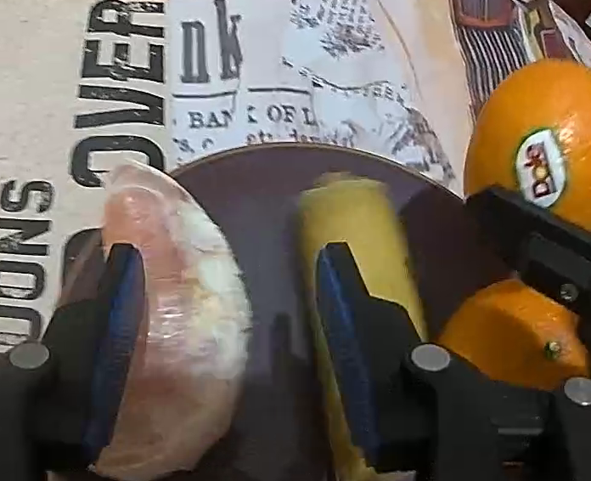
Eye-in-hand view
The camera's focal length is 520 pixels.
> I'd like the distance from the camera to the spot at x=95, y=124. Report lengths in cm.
21.3 centimeters
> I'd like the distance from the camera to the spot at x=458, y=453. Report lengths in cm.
6.6 centimeters
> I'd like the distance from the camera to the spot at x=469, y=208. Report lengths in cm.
13.3 centimeters
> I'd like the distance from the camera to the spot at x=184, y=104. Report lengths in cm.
23.5 centimeters
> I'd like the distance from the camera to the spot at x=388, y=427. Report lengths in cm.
7.7 centimeters
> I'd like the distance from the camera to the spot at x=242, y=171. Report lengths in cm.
19.9 centimeters
